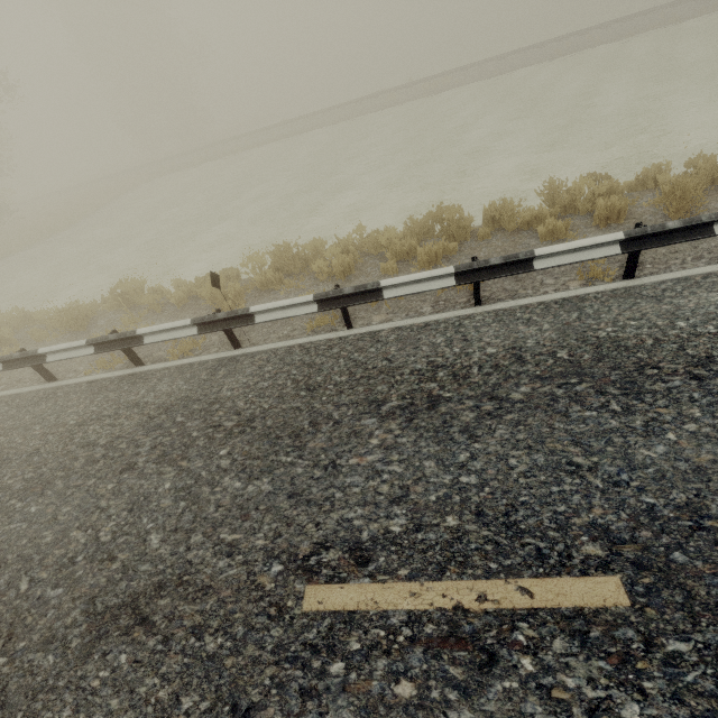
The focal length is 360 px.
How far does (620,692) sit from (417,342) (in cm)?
364

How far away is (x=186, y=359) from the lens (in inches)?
245

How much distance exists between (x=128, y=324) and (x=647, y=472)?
961cm

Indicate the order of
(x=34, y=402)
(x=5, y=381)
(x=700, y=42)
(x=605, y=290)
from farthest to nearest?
(x=700, y=42)
(x=5, y=381)
(x=34, y=402)
(x=605, y=290)

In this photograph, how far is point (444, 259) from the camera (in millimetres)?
6926

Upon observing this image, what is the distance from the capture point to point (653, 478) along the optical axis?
2809 millimetres

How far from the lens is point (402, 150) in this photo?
17.8 metres

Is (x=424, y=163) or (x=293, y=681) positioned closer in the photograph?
(x=293, y=681)

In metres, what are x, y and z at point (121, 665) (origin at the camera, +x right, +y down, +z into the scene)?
(-1.82, 2.35, 2.75)

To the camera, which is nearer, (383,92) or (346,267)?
(346,267)

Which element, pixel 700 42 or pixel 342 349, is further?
pixel 700 42

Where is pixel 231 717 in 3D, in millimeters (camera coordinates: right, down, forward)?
(-838, 2358, 2361)

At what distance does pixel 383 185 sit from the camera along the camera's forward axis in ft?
45.3

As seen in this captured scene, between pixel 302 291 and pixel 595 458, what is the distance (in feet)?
19.3

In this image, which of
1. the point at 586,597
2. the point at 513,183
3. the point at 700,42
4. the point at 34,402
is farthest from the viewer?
the point at 700,42

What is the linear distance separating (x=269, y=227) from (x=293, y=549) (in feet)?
41.4

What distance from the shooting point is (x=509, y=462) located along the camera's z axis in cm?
321

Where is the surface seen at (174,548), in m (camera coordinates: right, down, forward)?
(-1.75, 1.79, 3.40)

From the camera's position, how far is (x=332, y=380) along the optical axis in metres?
4.73

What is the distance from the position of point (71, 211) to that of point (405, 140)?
23684mm

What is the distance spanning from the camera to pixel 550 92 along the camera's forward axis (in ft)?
65.9

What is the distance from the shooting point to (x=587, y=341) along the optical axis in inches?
162
